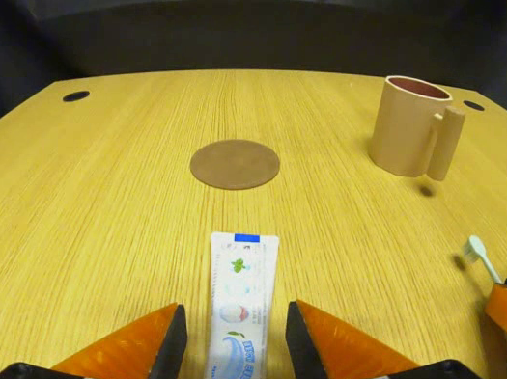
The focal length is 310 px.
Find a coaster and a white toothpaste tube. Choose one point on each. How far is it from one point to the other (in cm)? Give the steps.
Coaster: at (234, 163), depth ≈ 30.3 cm
White toothpaste tube: at (239, 332), depth ≈ 14.0 cm
Difference across the image ≈ 10.9 cm
Depth difference = 30.3 - 14.0 = 16.3 cm
Distance = √(difference across the image² + depth difference²) = √(10.9² + 16.3²) = 19.6 cm
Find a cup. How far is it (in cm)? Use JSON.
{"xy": [412, 124], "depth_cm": 25.5}
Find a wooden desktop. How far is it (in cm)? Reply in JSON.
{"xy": [31, 216], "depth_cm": 23.3}
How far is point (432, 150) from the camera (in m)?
0.264
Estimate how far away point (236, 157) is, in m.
0.312
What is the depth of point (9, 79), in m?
0.531
